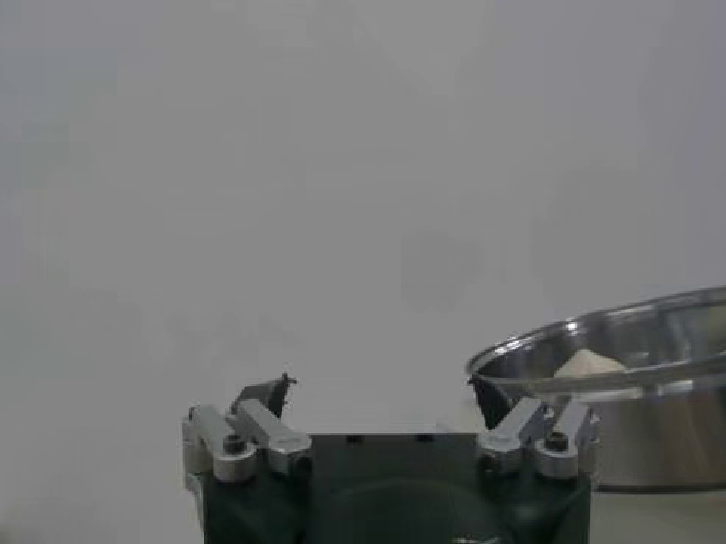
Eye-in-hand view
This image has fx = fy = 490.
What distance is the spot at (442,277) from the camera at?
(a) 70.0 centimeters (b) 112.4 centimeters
(a) 70.0 centimeters
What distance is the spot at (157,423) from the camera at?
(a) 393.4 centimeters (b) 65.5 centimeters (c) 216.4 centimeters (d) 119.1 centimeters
(b) 65.5 centimeters
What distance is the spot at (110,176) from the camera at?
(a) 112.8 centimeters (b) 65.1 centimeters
(b) 65.1 centimeters
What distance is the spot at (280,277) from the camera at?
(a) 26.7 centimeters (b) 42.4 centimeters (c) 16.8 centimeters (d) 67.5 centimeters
(d) 67.5 centimeters
